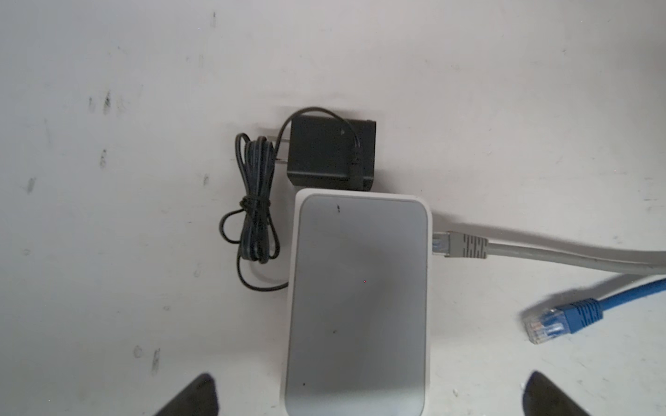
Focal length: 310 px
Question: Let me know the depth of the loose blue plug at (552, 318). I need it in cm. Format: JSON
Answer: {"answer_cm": 16.5}

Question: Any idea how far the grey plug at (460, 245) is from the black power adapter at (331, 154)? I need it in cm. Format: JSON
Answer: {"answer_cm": 8.8}

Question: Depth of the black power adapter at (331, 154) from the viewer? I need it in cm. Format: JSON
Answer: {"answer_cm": 17.6}

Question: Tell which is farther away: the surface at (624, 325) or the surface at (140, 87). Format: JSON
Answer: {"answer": "surface at (140, 87)"}

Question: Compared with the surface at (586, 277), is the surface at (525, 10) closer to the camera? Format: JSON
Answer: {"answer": false}

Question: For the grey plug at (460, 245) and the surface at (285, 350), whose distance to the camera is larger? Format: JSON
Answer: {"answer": "grey plug at (460, 245)"}

